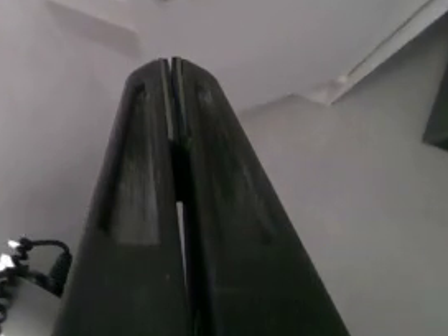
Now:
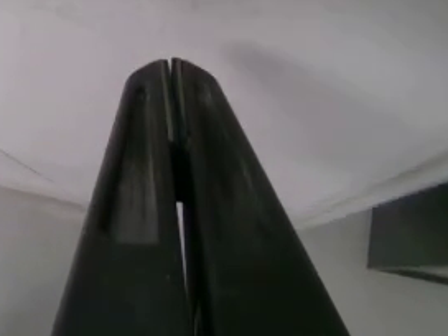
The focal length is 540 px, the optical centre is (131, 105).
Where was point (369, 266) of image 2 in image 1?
[425, 137]
